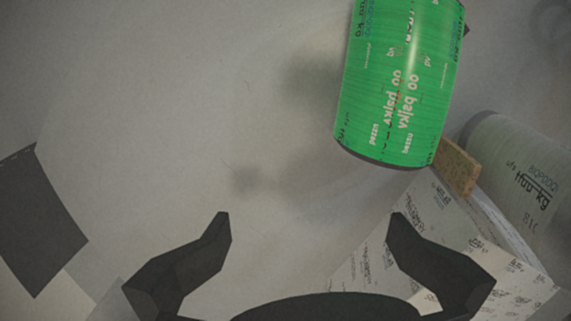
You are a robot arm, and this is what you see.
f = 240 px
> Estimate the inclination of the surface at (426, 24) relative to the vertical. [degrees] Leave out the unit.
88
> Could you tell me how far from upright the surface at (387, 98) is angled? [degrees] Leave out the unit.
67
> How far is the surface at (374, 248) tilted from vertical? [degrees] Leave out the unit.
0
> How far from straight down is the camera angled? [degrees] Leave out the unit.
26
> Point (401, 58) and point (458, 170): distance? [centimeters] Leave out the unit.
9.9
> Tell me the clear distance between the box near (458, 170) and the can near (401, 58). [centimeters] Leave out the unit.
2.5
